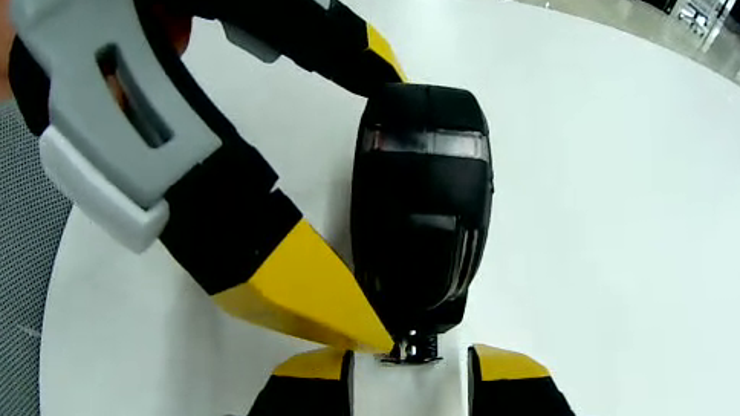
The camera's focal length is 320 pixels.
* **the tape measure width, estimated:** 0.041 m
